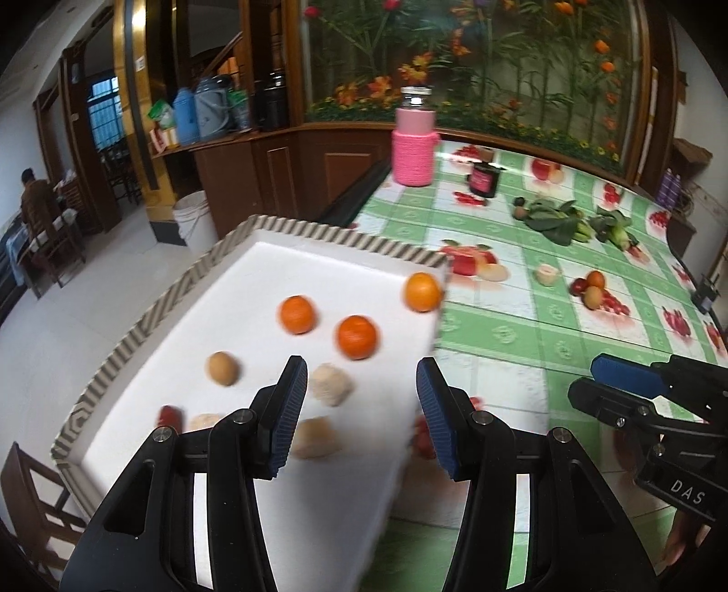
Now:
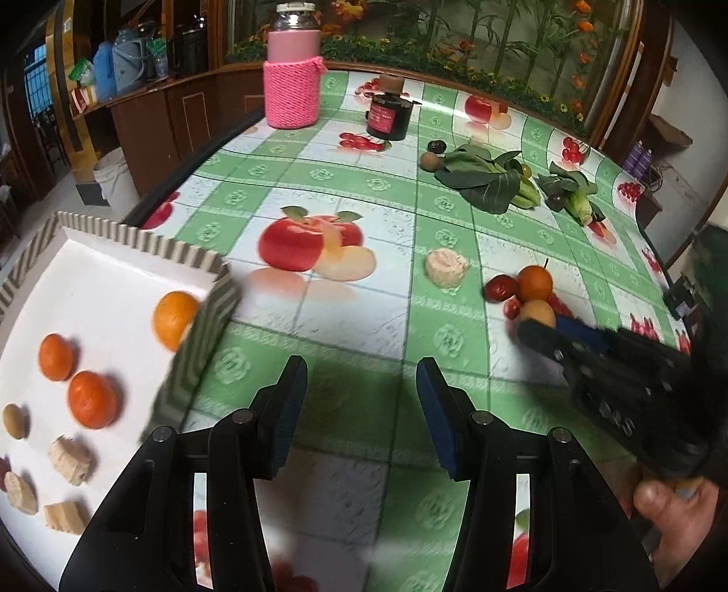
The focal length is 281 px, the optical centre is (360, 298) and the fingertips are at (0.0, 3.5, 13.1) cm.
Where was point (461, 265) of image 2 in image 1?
[555, 272]
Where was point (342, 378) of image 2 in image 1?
[510, 328]
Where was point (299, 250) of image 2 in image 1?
[464, 264]
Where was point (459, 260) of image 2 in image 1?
[553, 269]
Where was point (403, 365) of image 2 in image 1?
[538, 323]
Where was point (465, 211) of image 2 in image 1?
[547, 244]
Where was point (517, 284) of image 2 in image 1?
[587, 281]
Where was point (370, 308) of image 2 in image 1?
[513, 295]
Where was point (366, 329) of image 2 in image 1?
[514, 305]
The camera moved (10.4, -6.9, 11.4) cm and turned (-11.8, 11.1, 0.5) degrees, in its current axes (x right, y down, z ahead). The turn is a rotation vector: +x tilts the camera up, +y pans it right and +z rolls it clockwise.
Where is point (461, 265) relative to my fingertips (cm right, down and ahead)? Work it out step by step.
In image 1: (555, 272)
Lens distortion: too large to triangulate
Depth ~ 18.8 cm
Right of the camera ~ 7.1 cm
Down from the camera ~ -2.3 cm
From the fingertips = (right, down, depth) - fingertips = (7.1, -2.3, 18.8) - (0.0, 3.5, 13.1) = (7.1, -5.8, 5.7) cm
If I closed now, would that point be between the fingertips? no
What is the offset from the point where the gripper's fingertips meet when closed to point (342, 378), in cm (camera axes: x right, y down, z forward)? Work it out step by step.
In image 1: (510, 328)
Lens distortion: noticeable, but triangulation still works here
With the camera's turn undone = (510, 328) rotated by (11.8, -11.1, -0.5) degrees = (446, 269)
Parallax in y = 269 - 378 = -109 px
Pixels from centre = 269 - 298 = -29 px
Depth = (focal length * move down - pixels from centre * move ahead) / parallax = (281 * (-6.9) - (-29) * 11.4) / (-109) = (-1938.9 - (-330.6)) / (-109) = -1608.3 / (-109) = 14.8 cm
Right of the camera = (x - centre x) * depth / focal length = (342 - 360) * 14.8 / 281 = -0.9 cm
Down from the camera = (y - centre y) * depth / focal length = (378 - 298) * 14.8 / 281 = 4.2 cm
From the fingertips = (right, down, depth) - fingertips = (-0.9, 4.2, 14.8) - (0.0, 3.5, 13.1) = (-0.9, 0.7, 1.7) cm
If I closed now, would that point be between the fingertips? maybe
